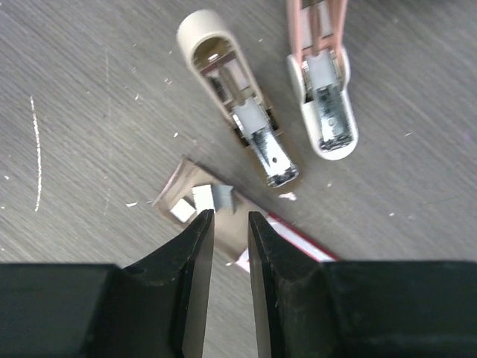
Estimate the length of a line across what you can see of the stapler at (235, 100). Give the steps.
Actual size ≈ 2.3 cm
Edge pixels: (219, 109), (259, 88)
Size in pixels = √((259 − 219)² + (109 − 88)²) = 45 px
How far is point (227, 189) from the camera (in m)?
0.192
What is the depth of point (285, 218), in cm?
19.4
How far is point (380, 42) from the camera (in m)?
0.170
